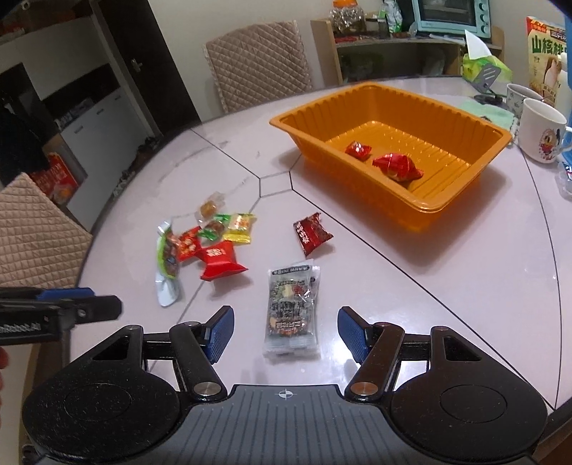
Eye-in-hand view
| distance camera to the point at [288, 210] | 32.7 cm |
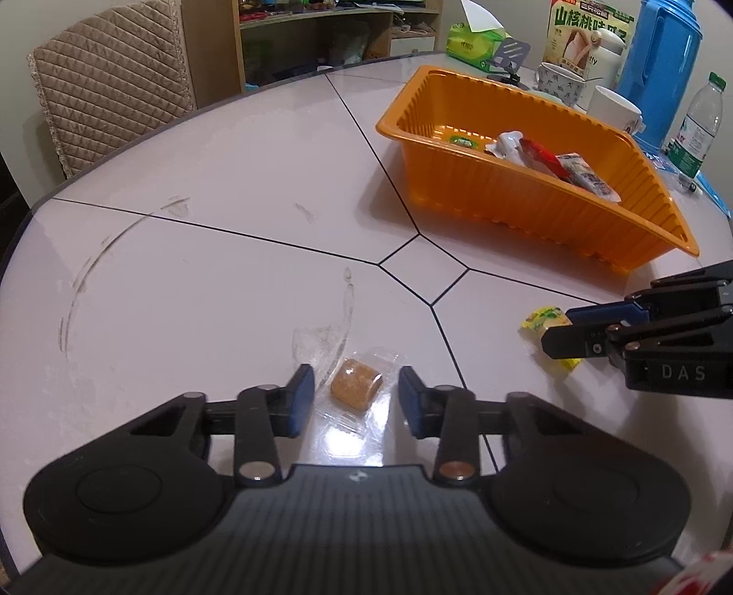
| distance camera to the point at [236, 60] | 70.6 cm |
